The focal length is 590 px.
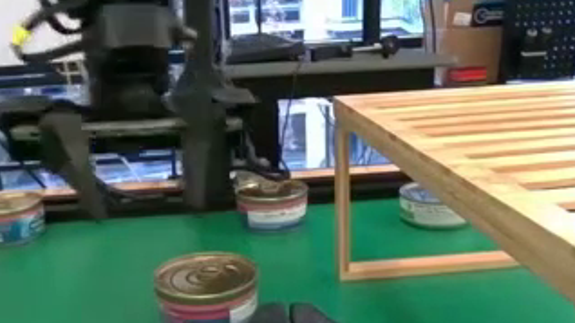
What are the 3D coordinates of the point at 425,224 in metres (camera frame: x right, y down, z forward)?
(0.158, 0.074, 0.688)

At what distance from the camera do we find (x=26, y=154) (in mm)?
398

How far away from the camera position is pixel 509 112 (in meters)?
0.402

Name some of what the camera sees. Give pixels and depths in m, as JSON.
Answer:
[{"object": "gold-topped tin", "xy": [203, 296], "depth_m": 0.432}]

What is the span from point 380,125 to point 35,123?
22.4 centimetres

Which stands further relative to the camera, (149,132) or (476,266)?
(476,266)

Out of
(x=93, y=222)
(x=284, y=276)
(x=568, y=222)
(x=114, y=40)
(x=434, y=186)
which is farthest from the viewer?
(x=93, y=222)

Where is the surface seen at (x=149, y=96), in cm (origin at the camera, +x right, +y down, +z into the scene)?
(-9.8, -4.5, 41.6)

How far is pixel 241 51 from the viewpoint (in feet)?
4.732

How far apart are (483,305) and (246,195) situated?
11.68 inches

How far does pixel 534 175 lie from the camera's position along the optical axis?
10.35 inches

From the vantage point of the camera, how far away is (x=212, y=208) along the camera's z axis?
76.7 centimetres

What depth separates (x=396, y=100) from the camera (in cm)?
47.1

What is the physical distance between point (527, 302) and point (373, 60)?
90.2 cm

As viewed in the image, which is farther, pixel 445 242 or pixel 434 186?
pixel 445 242

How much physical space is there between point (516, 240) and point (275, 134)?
952 millimetres

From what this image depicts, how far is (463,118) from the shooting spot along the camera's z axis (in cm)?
38.9

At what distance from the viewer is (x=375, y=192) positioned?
81.9 centimetres
